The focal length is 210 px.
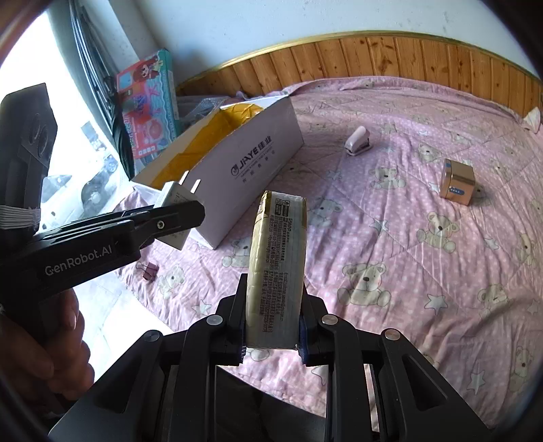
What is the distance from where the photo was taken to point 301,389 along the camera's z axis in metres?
0.158

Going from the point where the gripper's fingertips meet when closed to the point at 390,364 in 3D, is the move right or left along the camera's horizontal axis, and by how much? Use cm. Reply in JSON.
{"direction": "right", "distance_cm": 4.0}

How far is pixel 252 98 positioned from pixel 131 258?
0.884 m

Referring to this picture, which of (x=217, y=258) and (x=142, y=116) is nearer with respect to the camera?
(x=217, y=258)

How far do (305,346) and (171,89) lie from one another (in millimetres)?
989

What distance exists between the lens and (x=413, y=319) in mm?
160

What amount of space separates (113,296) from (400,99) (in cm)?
256.6

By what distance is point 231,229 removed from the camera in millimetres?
342

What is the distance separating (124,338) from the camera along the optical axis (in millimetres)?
1267

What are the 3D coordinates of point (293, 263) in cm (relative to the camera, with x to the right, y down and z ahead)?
(1.1, 1.7, 9.1)

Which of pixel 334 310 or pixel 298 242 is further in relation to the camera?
pixel 334 310

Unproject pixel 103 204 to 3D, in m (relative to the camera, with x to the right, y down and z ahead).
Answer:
(-3.470, -0.432, 3.357)

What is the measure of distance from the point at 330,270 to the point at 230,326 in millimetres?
184

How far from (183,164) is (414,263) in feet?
1.644

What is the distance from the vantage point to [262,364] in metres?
0.187

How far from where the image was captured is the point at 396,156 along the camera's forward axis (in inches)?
12.54

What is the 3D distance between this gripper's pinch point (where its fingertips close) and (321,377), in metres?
0.125

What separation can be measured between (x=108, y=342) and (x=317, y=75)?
242.9cm

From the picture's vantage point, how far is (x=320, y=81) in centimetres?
60.5

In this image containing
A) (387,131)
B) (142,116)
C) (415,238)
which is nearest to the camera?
(415,238)

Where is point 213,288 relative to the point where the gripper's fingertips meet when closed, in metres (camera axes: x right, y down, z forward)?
(-0.077, 0.051, 0.145)

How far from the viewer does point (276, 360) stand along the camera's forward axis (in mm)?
187

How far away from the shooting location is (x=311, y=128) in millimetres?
481

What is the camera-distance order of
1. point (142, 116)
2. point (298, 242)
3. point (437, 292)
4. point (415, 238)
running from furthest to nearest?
point (142, 116)
point (415, 238)
point (437, 292)
point (298, 242)

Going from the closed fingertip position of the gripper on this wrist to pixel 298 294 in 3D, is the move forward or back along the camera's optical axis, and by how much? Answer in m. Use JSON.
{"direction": "back", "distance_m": 0.043}

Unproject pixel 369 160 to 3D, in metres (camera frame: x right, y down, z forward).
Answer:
(0.183, -0.117, 0.337)
